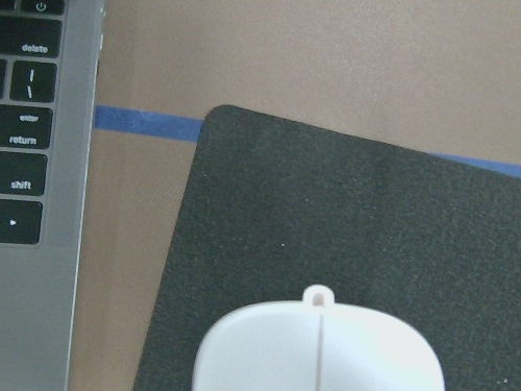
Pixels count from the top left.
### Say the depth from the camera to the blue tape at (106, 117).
20cm.

